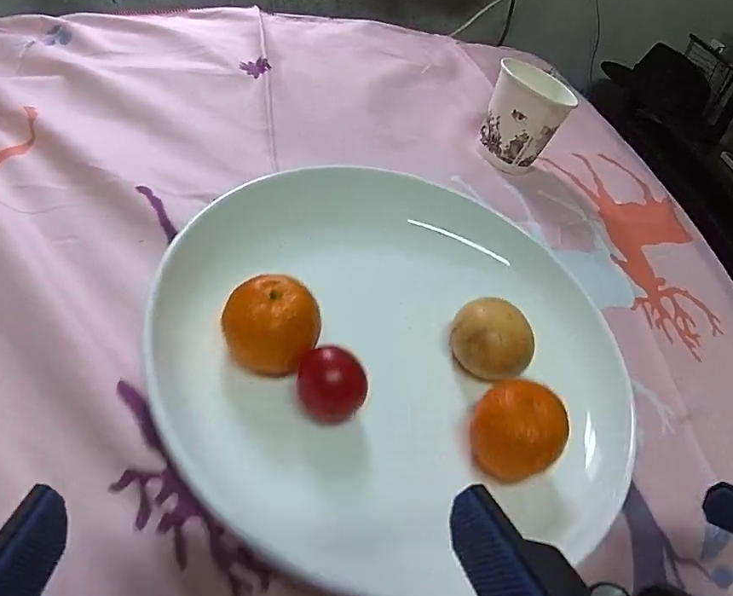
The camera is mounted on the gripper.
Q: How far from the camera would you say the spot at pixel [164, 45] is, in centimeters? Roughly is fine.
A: 44 centimeters
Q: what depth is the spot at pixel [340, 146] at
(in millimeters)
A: 395 millimeters
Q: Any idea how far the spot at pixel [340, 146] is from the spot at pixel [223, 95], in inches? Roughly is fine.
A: 4 inches
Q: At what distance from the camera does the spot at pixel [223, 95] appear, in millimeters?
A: 406 millimeters
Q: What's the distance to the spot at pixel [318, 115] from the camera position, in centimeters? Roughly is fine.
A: 42 centimeters
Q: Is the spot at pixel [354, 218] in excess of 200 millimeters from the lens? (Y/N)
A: Y
